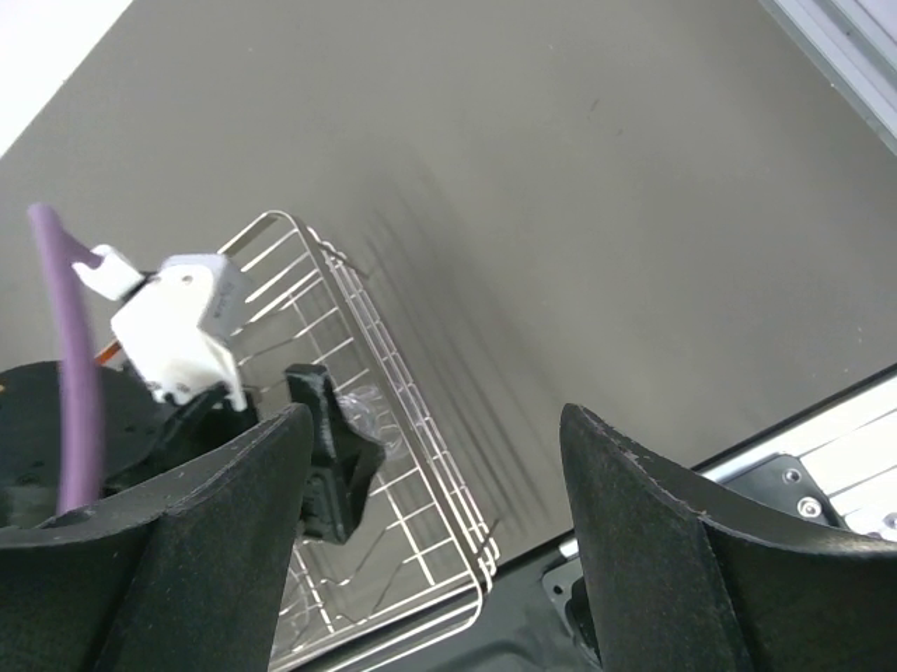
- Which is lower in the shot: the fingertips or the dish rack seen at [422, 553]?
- The dish rack seen at [422, 553]
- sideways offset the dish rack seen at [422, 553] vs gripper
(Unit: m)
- Left 0.018 m
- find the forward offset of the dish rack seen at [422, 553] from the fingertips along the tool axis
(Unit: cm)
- 7.7 cm
